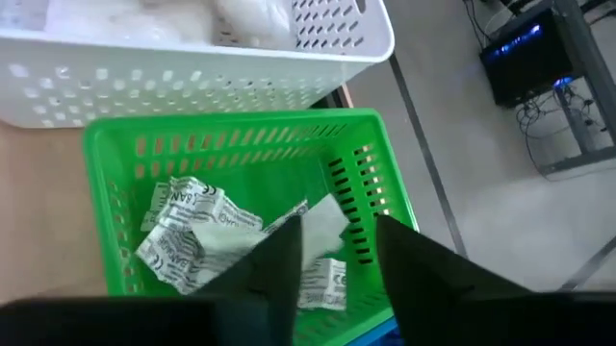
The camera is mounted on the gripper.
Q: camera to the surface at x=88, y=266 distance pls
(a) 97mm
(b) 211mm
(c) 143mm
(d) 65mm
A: c
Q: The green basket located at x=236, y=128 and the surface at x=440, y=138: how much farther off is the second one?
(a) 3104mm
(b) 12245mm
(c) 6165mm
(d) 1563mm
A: d
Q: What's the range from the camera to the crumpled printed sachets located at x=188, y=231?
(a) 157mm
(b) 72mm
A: a
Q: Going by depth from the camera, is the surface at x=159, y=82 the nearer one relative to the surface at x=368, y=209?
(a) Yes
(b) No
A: a
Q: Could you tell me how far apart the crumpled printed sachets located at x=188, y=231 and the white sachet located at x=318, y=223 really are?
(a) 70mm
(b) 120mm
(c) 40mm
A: a
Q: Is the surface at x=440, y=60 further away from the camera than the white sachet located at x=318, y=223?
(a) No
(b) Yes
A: b
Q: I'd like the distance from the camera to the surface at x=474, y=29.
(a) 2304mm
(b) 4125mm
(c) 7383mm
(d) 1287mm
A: a
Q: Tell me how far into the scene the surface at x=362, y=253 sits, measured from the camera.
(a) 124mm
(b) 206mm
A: b
